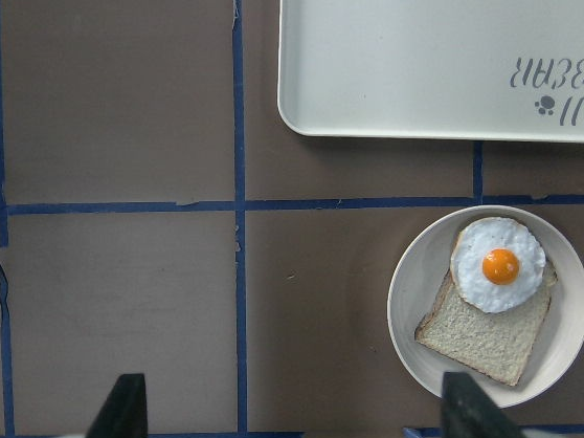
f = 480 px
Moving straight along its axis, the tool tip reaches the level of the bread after 308 mm.
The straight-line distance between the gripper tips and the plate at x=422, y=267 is 365 mm.
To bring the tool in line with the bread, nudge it right.
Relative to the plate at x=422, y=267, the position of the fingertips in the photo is lower.
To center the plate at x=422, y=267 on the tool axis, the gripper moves 159 mm to the right and 34 mm down.
